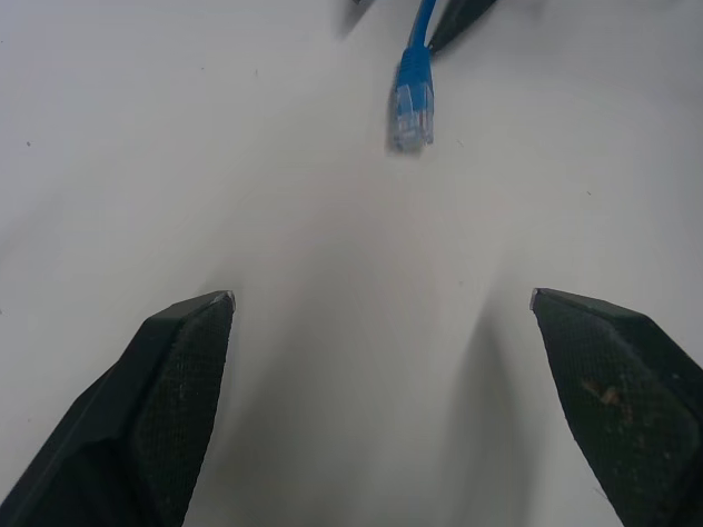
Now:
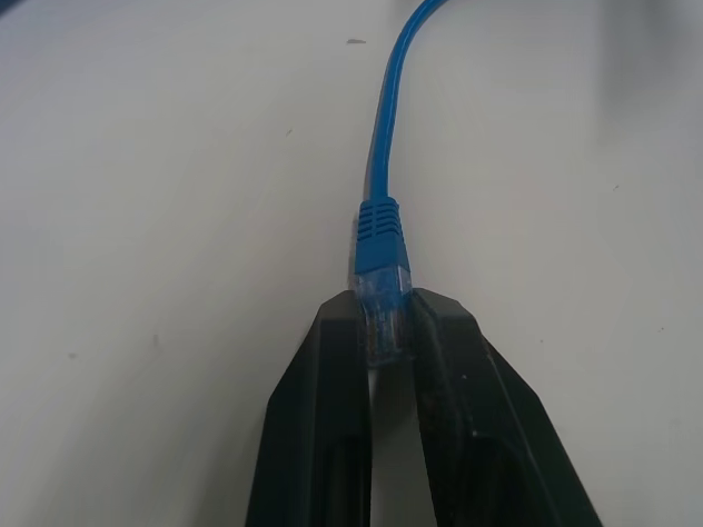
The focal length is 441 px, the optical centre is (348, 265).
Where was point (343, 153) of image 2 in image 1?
[398, 12]
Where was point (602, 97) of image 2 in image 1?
[610, 20]
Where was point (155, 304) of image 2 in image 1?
[245, 77]
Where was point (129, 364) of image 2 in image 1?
[222, 108]
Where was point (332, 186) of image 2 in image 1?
[385, 30]
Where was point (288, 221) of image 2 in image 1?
[350, 46]
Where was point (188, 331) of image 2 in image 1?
[267, 98]
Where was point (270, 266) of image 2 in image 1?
[332, 69]
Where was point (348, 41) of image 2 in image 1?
out of view
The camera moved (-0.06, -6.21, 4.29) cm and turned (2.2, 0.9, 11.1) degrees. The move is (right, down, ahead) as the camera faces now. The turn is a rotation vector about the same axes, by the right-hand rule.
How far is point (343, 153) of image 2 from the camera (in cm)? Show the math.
Same point in image 1: (398, 12)
Lens distortion: small
With the camera's turn undone = (398, 12) rotated by (-2.2, -0.9, -11.1) degrees = (343, 30)
Disparity in y = 30 - 153 = -123 px
Pixels from centre = 30 - 265 = -235 px
Depth = (focal length × move down - pixels from centre × move ahead) / disparity = (441 × (-6.21) - (-235) × 4.29) / (-123) = (-2738.61 - (-1008.15)) / (-123) = -1730.46 / (-123) = 14.1 cm
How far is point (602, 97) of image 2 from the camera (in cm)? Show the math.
Same point in image 1: (610, 20)
Lens distortion: small
With the camera's turn undone = (610, 20) rotated by (-2.2, -0.9, -11.1) degrees = (546, 0)
Disparity in y = 0 - 97 = -97 px
Pixels from centre = 0 - 265 = -265 px
Depth = (focal length × move down - pixels from centre × move ahead) / disparity = (441 × (-6.21) - (-265) × 4.29) / (-97) = (-2738.61 - (-1136.85)) / (-97) = -1601.76 / (-97) = 16.5 cm
